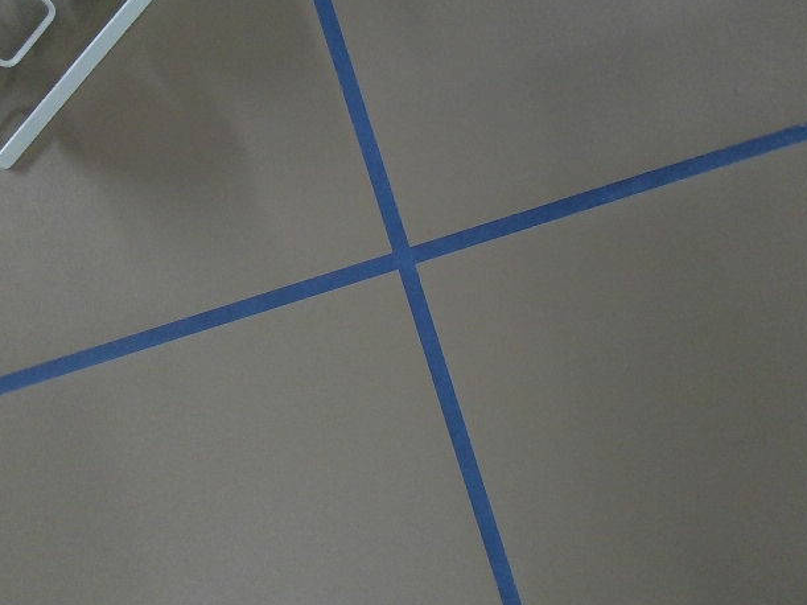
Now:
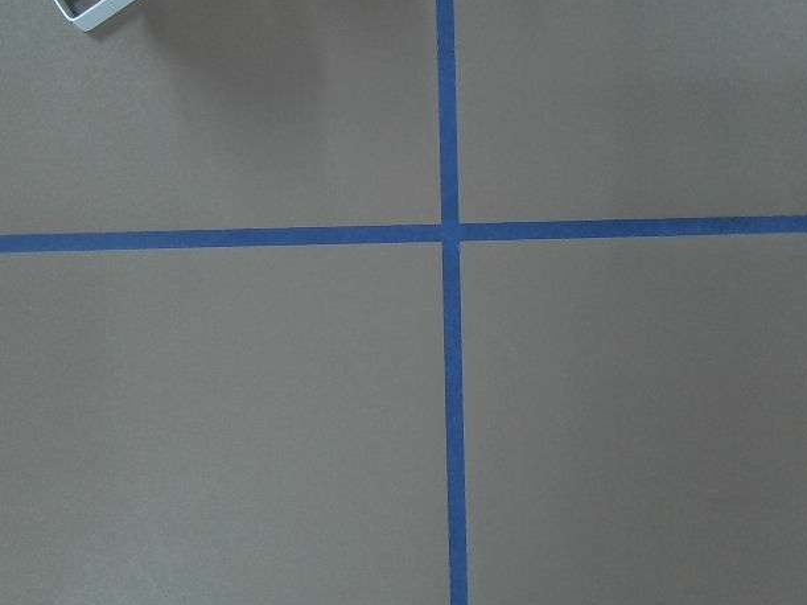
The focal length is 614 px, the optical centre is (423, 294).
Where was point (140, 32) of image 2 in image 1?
[58, 153]
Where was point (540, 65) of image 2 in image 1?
[443, 75]
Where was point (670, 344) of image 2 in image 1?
[645, 304]
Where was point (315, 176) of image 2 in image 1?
[260, 241]
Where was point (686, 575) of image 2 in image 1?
[728, 524]
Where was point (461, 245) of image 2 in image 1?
[418, 267]
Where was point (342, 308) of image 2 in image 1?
[321, 360]
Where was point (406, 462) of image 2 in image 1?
[425, 492]
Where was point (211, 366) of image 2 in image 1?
[212, 451]
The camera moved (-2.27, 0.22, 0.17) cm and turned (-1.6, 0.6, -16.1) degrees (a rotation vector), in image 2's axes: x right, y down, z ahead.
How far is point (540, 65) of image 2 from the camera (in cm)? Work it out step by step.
Same point in image 1: (443, 75)
Lens distortion: small
Without the rotation = (443, 75) rotated by (1.6, -0.6, 16.1) degrees = (500, 69)
Shift in x = 500 - 540 = -40 px
Pixels from centre = 500 - 423 = 77 px
Depth = (focal length × move right - pixels from centre × move ahead) / shift = (614 × (-2.27) - 77 × 0.17) / (-40) = (-1393.78 - 13.09) / (-40) = -1406.87 / (-40) = 35.2 cm
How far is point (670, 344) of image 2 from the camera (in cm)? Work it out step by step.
Same point in image 1: (645, 304)
Lens distortion: small
Without the rotation = (645, 304) rotated by (1.6, -0.6, 16.1) degrees = (629, 347)
Shift in x = 629 - 670 = -41 px
Pixels from centre = 629 - 423 = 206 px
Depth = (focal length × move right - pixels from centre × move ahead) / shift = (614 × (-2.27) - 206 × 0.17) / (-41) = (-1393.78 - 35.02) / (-41) = -1428.8 / (-41) = 34.8 cm
